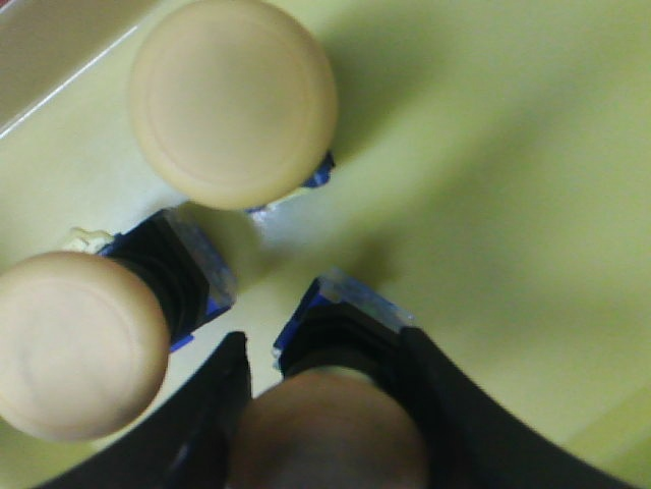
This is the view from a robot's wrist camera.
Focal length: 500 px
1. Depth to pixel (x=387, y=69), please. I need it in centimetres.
approximately 16.4 centimetres
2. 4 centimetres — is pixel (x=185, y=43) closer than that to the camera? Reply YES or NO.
NO
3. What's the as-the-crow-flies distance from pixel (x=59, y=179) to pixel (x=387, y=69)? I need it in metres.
approximately 0.115 metres
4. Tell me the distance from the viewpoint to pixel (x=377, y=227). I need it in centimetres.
approximately 17.0 centimetres
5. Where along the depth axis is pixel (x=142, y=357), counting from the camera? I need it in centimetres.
approximately 9.9 centimetres
